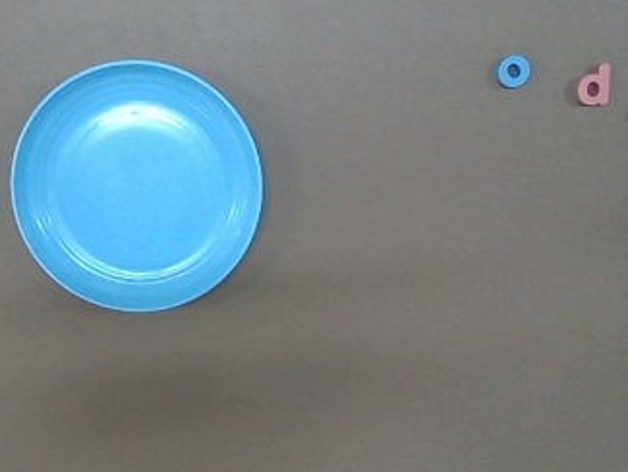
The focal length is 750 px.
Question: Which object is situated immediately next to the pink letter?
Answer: The blue letter "o" is next to the pink letter, on its left.

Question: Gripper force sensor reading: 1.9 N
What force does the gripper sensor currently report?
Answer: The gripper force sensor reports 1.9 N.

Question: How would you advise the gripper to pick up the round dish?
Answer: Grasp it gently by the rim.

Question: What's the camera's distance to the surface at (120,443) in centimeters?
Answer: The distance between the lens and the surface at (120,443) is 62.7 centimeters.

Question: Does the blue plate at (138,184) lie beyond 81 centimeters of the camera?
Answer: nope

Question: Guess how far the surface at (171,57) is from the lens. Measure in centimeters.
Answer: The camera sees the surface at (171,57) at a depth of 58.1 centimeters.

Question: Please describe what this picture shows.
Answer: The picture shows a blue plate on the left of a plain grey-brown surface, with a small blue letter "o" and a small pink letter "d" at the upper right.

